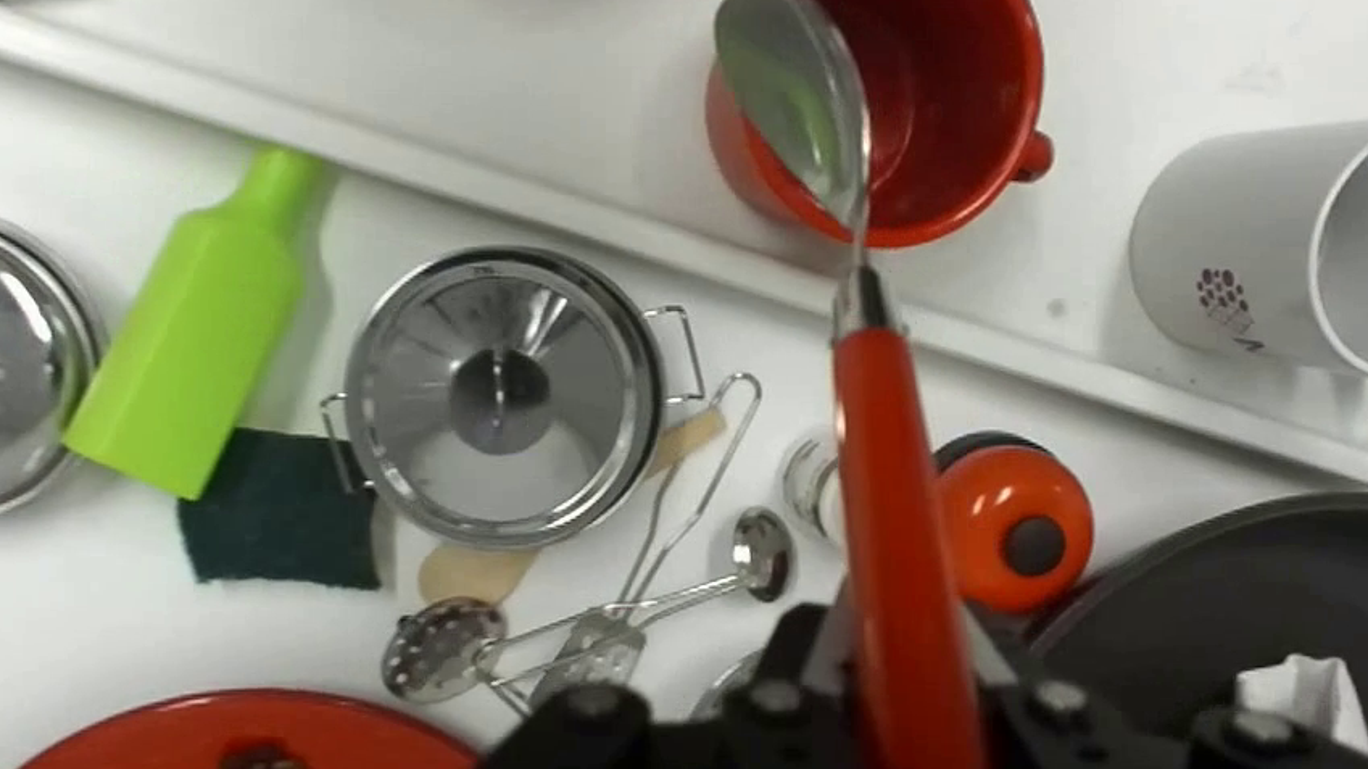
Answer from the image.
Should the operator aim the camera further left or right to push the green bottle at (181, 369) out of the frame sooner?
right
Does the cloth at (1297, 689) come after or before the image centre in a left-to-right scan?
after
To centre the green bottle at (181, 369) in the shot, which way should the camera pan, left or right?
left
